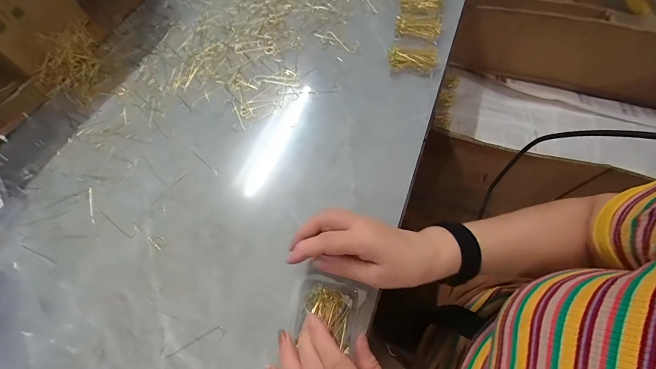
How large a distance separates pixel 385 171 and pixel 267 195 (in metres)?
0.154

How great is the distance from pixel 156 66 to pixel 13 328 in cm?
38.8

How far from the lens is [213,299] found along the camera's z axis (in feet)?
1.097

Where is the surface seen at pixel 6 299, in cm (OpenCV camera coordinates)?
(-34.7, 12.4, 33.7)

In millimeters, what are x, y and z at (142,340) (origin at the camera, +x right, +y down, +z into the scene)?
(-190, 160, 319)

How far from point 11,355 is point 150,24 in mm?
524

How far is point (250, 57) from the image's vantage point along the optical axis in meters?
0.514

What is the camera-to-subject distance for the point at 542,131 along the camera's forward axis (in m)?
0.705

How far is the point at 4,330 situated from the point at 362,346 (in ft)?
1.209

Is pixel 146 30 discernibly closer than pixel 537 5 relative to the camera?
Yes

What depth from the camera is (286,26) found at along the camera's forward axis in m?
0.553

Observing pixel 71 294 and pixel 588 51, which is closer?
pixel 71 294

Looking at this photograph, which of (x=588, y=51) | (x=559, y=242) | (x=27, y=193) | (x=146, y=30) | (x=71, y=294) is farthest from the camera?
(x=588, y=51)

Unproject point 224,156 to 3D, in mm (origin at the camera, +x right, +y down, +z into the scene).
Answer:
(-140, -37, 420)

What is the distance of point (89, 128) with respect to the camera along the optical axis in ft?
1.470

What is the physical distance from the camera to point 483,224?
1.120 ft

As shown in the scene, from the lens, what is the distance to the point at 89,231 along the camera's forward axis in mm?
377

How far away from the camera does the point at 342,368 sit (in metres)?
0.257

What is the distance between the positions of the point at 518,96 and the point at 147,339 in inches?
33.70

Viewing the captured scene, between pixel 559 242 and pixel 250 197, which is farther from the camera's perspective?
pixel 250 197

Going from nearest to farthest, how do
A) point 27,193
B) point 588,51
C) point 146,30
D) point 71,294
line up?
point 71,294 → point 27,193 → point 146,30 → point 588,51

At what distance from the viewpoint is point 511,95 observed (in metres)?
0.755

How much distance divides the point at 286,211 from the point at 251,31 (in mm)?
353
